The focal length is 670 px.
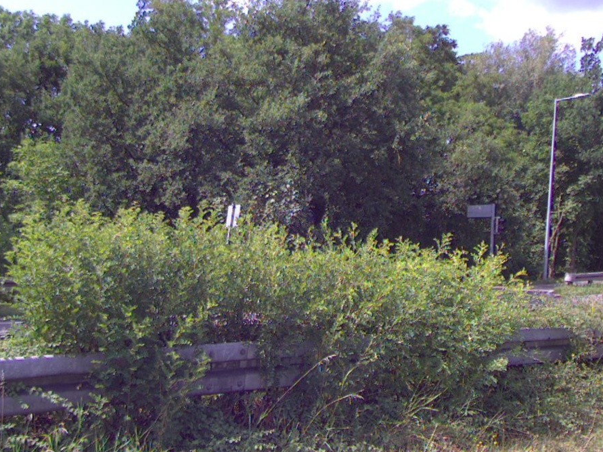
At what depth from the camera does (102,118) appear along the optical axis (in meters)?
25.7

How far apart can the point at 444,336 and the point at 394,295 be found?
0.45 m

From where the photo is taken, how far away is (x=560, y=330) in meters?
6.06

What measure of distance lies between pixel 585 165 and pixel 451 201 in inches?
396

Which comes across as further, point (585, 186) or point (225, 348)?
point (585, 186)

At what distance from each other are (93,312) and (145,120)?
20709mm

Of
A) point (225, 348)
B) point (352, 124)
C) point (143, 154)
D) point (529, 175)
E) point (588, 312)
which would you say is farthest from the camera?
point (529, 175)

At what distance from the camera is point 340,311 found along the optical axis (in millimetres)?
4666

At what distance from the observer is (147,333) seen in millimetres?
3624

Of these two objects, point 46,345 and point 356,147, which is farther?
point 356,147

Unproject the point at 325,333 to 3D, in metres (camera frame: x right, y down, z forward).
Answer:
(0.14, 0.65, 4.17)

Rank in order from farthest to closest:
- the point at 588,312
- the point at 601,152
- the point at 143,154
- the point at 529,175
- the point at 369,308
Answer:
the point at 529,175, the point at 601,152, the point at 143,154, the point at 588,312, the point at 369,308

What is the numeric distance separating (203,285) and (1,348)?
1190 millimetres

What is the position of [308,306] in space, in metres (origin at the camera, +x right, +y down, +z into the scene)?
(0.03, 0.50, 4.29)

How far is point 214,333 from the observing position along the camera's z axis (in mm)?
4493

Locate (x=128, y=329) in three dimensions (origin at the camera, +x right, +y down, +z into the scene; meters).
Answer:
(-0.92, 0.53, 3.45)

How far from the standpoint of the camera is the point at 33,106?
38.1 meters

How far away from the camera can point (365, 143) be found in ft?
73.1

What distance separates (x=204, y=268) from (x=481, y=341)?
7.27 feet

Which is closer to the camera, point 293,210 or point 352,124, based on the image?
point 293,210

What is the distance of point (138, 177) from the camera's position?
2880 centimetres

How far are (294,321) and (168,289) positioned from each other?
95cm

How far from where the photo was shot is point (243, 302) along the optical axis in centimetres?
420
